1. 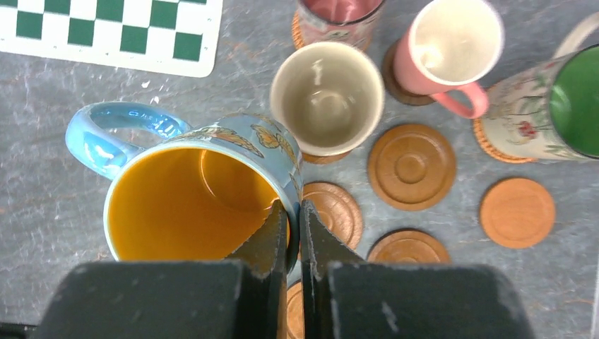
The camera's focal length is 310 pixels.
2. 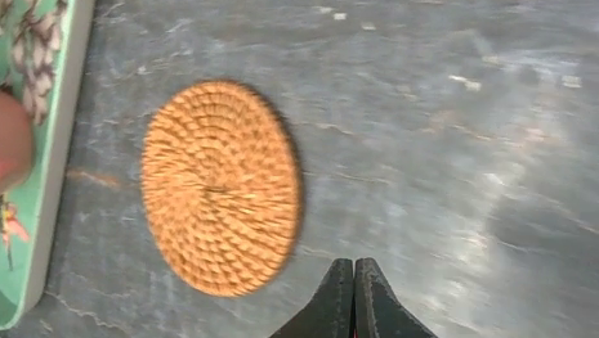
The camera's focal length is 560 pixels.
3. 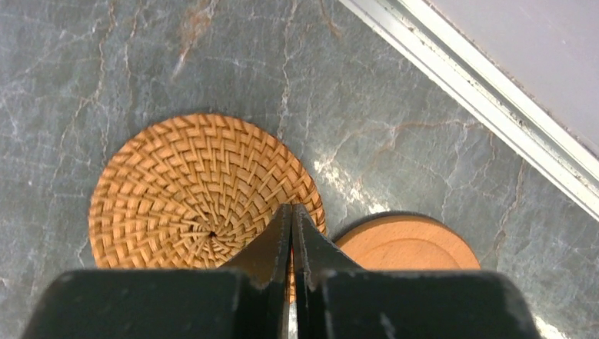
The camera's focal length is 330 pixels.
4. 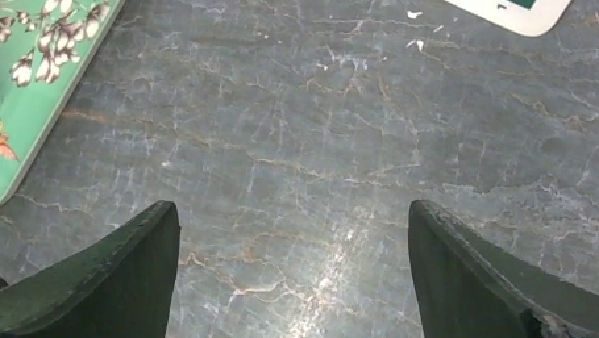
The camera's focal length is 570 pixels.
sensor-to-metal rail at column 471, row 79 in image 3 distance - 15.9 cm
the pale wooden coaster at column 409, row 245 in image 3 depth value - 16.2 cm
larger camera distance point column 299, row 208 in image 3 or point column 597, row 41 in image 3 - Point column 597, row 41 in image 3
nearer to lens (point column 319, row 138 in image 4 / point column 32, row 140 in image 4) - Point column 319, row 138 in image 4
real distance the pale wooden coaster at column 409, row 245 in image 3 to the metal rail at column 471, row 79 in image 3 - 8.5 cm
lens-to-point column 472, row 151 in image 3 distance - 16.4 cm
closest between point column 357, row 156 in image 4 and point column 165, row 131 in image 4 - Point column 357, row 156 in image 4
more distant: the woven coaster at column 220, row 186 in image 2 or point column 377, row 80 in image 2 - The woven coaster at column 220, row 186 in image 2
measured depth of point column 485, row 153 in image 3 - 16.5 cm
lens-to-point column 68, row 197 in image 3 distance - 15.0 cm
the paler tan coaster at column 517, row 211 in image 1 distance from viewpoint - 38.1 cm
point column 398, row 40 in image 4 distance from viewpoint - 41.5 cm
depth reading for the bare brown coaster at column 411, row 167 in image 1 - 38.6 cm
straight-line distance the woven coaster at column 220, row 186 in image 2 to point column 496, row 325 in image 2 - 13.3 cm
